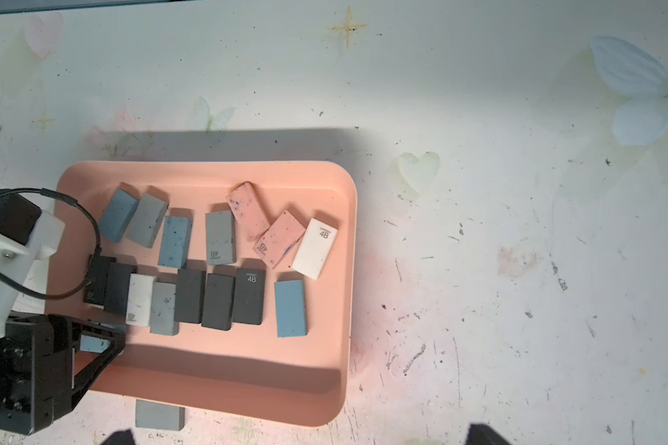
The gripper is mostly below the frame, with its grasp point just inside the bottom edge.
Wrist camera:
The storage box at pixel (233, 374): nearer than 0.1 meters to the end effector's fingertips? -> No
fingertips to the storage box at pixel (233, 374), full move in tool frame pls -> Left: 0.054 meters; down: 0.147 meters; forward: 0.165 meters
